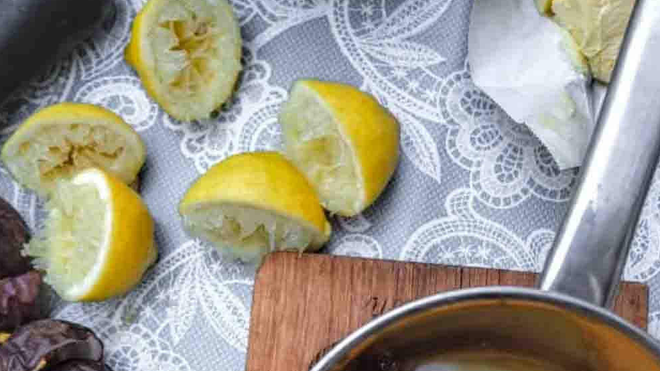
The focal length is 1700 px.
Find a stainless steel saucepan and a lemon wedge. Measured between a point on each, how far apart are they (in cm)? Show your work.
Stainless steel saucepan: pixel (606, 364), depth ≈ 59.8 cm
Lemon wedge: pixel (254, 207), depth ≈ 65.4 cm
Gap in the image plane ≈ 14.1 cm
Depth gap = 65.4 - 59.8 = 5.6 cm
Total distance = √(gap in the image plane² + depth gap²) = √(14.1² + 5.6²) = 15.2 cm
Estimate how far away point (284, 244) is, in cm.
67.2
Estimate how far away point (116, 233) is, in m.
0.655
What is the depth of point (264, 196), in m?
0.650
